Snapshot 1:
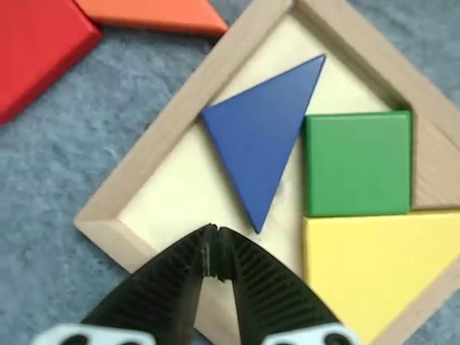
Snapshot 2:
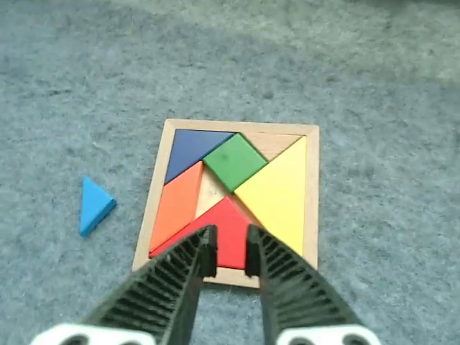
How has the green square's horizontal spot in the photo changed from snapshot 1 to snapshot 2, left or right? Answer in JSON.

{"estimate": "left"}

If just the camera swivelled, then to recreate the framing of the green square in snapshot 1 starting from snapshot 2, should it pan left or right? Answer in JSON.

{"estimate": "left"}

